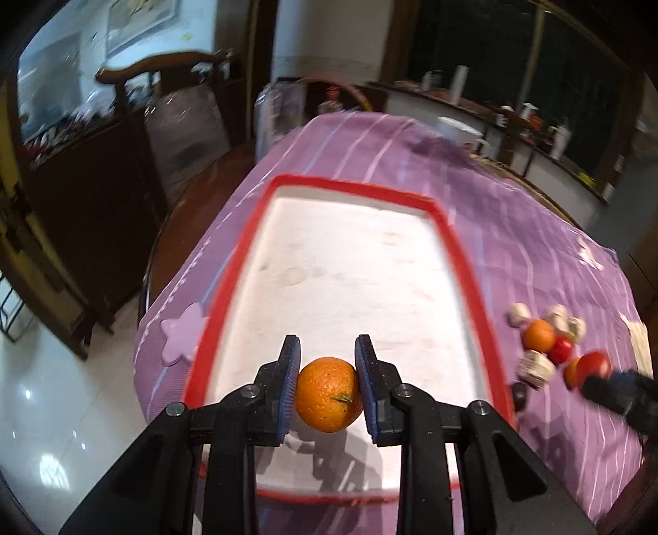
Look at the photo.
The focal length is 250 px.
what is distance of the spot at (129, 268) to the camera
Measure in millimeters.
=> 895 millimeters
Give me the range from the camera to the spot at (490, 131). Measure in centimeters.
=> 111.5 centimeters
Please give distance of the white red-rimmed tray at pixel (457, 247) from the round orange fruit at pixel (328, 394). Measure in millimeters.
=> 206 millimeters
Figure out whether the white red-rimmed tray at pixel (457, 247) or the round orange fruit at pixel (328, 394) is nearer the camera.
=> the round orange fruit
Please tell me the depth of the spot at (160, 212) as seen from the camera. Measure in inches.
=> 19.8 inches
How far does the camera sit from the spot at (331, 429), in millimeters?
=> 98 millimeters
